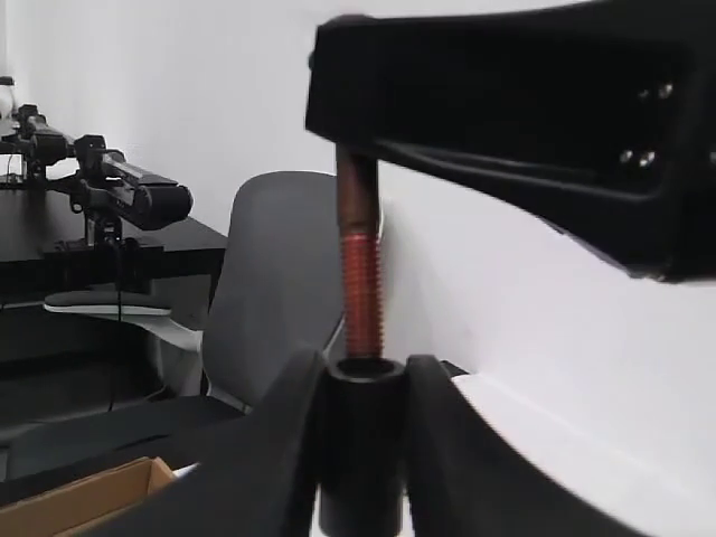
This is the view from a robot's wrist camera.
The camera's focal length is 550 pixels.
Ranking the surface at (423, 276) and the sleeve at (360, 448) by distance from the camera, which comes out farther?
surface at (423, 276)

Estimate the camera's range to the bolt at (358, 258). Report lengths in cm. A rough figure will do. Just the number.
11

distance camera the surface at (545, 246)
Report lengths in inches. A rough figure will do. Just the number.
29

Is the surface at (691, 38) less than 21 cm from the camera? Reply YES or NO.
YES.

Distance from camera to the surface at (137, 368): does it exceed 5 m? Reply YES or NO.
NO.

